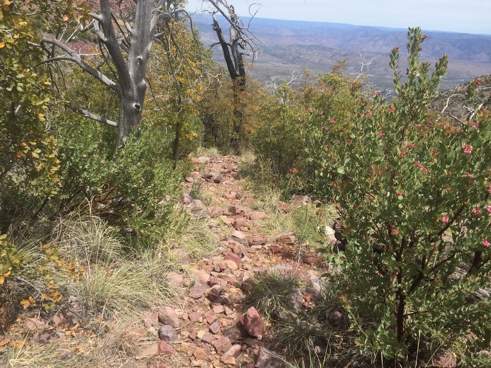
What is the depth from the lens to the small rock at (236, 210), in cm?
614.1
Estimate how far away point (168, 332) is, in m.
2.945
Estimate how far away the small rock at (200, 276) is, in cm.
392.8
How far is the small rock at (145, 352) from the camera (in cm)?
272.1
